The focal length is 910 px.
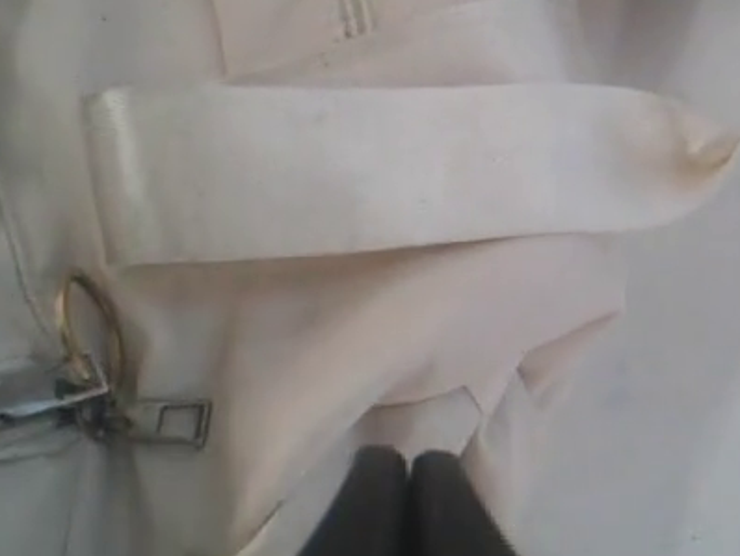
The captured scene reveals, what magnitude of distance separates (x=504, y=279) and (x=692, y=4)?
0.400 feet

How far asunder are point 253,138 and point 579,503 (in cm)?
14.5

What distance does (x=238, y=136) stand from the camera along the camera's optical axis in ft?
0.590

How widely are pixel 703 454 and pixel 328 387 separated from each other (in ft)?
0.409

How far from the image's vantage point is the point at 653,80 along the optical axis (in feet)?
0.855

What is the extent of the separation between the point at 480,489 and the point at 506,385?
1.05 inches

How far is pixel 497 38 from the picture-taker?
190 millimetres

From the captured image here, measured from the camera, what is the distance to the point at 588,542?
256 millimetres

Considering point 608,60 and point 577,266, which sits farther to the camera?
point 608,60

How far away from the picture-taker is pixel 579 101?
0.619 feet

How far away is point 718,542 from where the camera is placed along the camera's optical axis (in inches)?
9.60

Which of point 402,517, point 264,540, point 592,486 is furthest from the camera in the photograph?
point 592,486

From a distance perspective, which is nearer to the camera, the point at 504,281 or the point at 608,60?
the point at 504,281

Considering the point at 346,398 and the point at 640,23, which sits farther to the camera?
the point at 640,23

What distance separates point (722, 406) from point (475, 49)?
0.125 metres

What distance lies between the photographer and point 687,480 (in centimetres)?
24.8

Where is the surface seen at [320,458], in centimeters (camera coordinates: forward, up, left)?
(18.0, -3.5, 1.0)

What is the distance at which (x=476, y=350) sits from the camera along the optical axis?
7.60 inches

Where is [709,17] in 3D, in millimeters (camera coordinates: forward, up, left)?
(257, 74, -96)

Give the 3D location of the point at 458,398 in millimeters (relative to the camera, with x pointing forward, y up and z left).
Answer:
(199, -26, -19)

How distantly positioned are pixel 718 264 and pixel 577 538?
3.39 inches

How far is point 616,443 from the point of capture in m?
0.256

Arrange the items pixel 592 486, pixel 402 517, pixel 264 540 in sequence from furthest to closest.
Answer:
pixel 592 486
pixel 264 540
pixel 402 517
